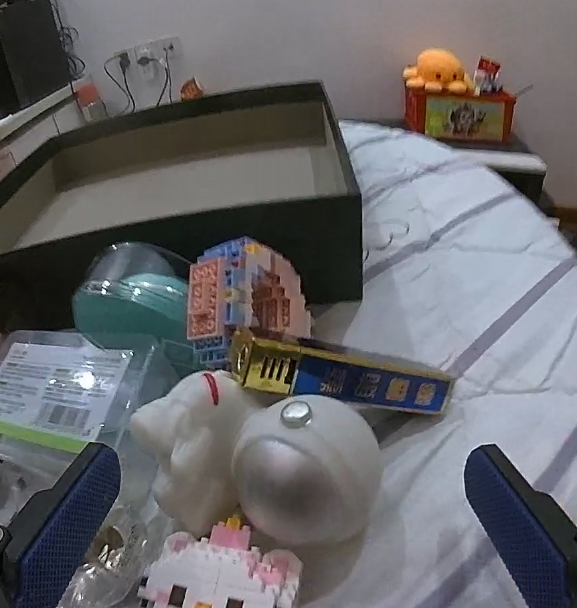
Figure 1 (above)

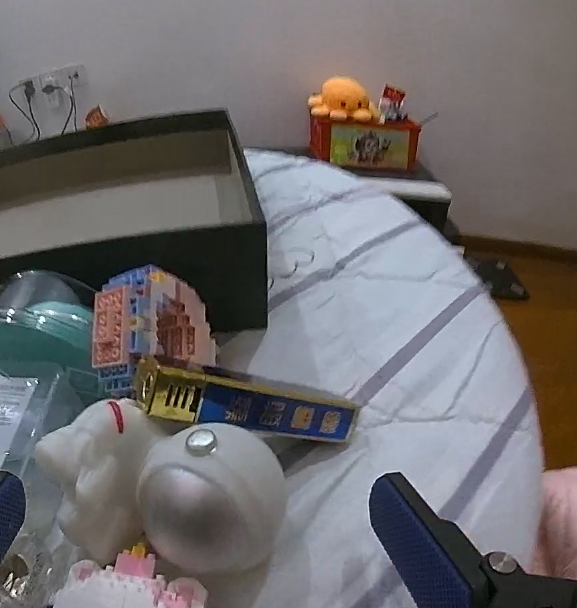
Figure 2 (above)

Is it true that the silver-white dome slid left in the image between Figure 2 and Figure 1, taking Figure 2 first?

no

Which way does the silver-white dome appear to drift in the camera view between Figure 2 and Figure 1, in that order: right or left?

right

